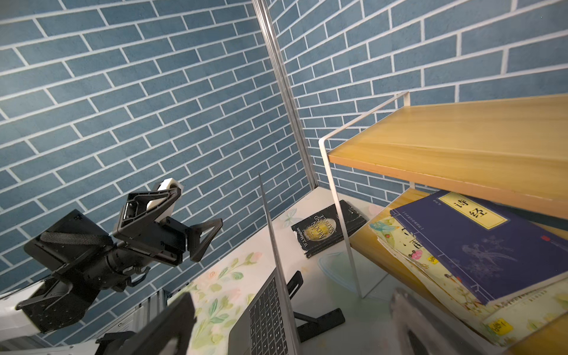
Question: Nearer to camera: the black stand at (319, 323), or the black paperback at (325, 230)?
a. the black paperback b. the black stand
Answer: b.

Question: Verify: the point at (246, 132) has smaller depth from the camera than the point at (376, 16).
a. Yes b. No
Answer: b.

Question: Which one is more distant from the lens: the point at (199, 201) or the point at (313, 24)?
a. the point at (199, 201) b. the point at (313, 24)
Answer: a.

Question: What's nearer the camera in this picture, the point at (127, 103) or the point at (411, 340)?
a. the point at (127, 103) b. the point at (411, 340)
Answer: b.

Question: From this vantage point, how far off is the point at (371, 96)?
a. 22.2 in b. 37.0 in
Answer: a.

